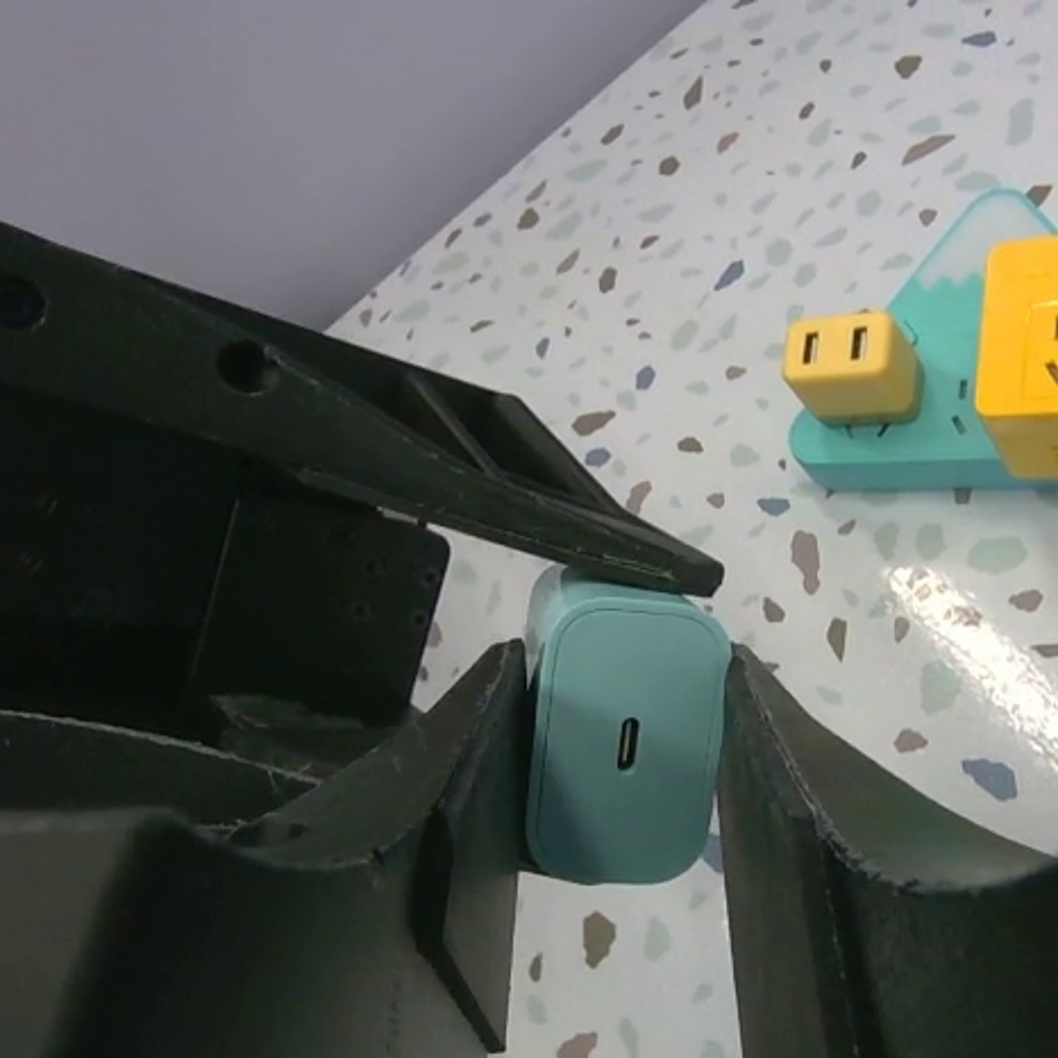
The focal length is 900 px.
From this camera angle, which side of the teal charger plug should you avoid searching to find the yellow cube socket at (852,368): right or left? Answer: left
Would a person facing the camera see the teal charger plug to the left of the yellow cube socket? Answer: no
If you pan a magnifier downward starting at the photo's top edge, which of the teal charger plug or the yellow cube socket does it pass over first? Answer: the yellow cube socket
